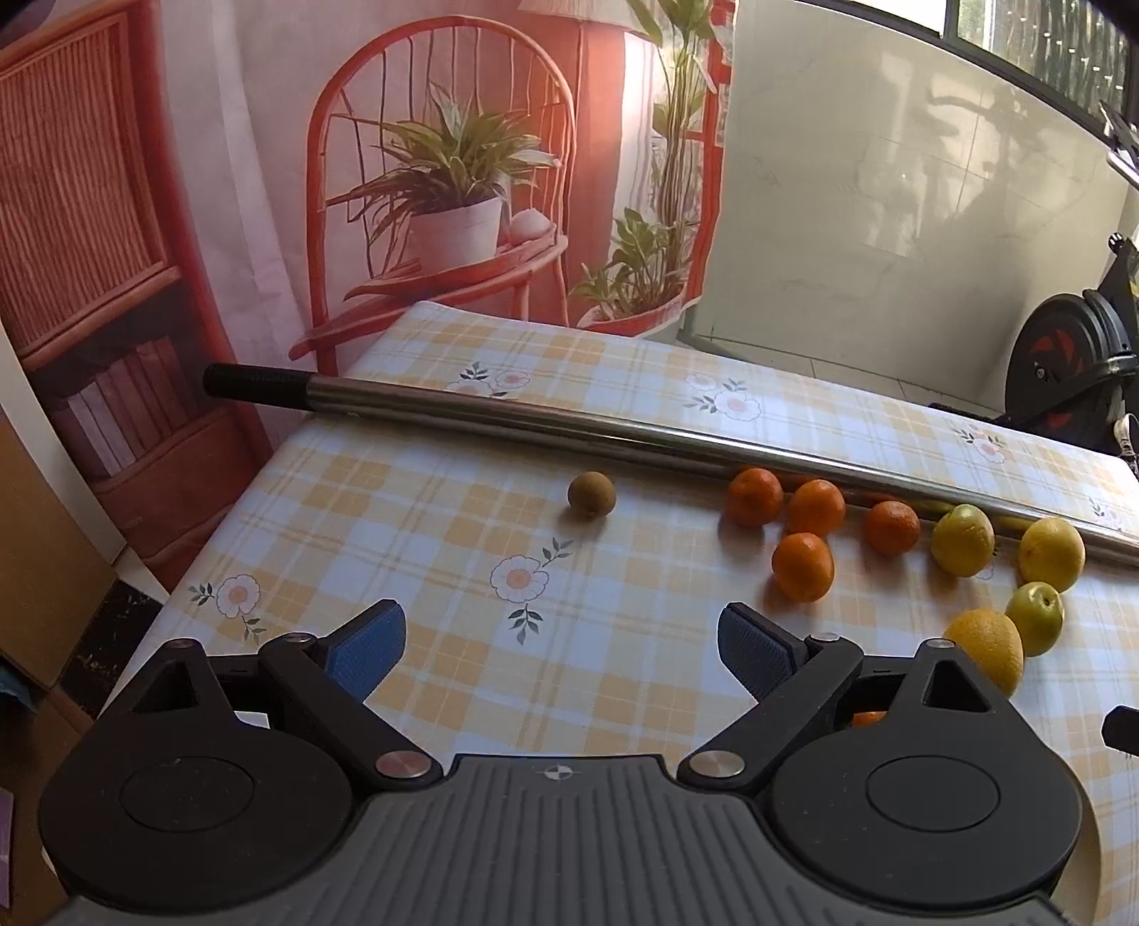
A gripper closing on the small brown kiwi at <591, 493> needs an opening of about 28 millimeters.
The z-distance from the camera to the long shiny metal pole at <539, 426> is 347 millimeters.
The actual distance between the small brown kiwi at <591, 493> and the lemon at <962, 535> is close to 241 millimeters.
